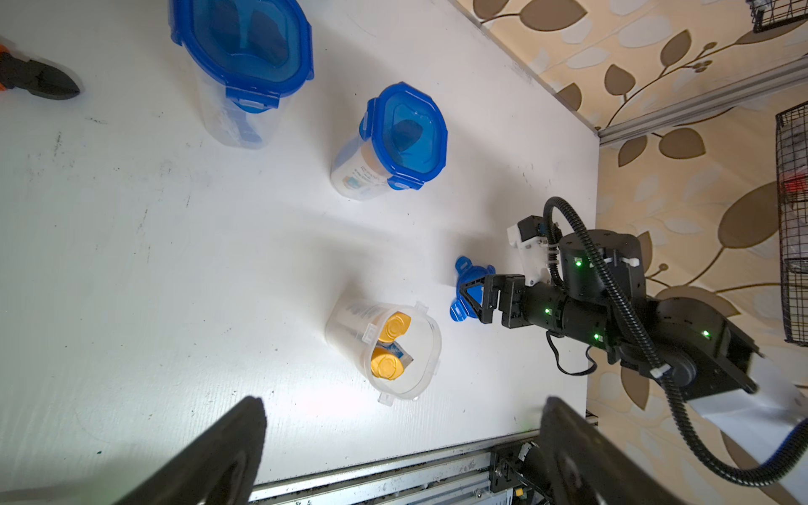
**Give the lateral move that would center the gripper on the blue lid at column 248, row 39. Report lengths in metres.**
left 0.12 m

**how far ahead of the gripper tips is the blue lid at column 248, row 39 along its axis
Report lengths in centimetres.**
20 cm

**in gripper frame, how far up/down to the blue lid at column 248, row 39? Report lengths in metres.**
up 0.13 m

